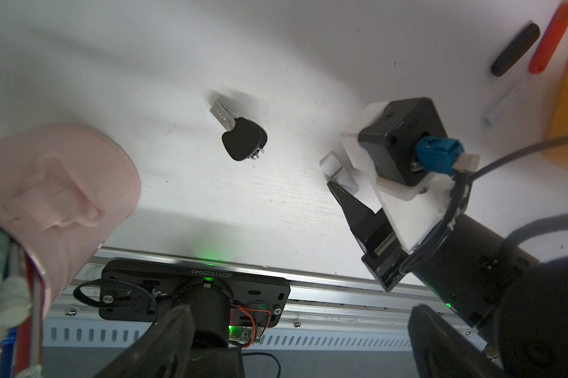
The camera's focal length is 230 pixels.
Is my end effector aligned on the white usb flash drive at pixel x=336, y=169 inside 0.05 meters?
Yep.
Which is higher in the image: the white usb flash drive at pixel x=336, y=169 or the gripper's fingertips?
The white usb flash drive at pixel x=336, y=169.
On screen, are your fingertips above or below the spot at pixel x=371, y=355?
Above.
